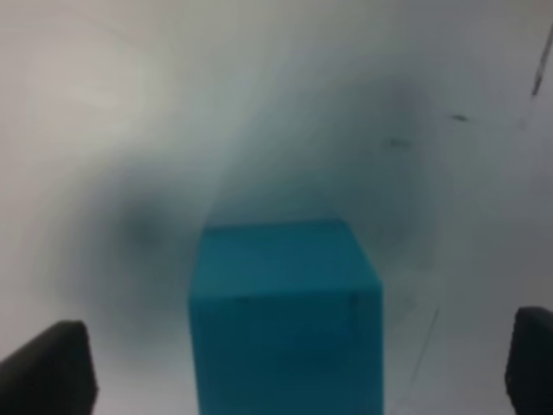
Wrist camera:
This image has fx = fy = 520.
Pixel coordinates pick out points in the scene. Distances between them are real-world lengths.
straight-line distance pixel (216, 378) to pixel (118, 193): 0.05 metres.
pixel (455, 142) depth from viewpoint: 0.14 metres.
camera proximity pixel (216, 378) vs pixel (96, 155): Pixel (216, 378).
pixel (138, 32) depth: 0.12 metres.
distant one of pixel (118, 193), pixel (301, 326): Pixel (118, 193).
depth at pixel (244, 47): 0.13 metres.
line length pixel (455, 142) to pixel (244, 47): 0.06 metres.
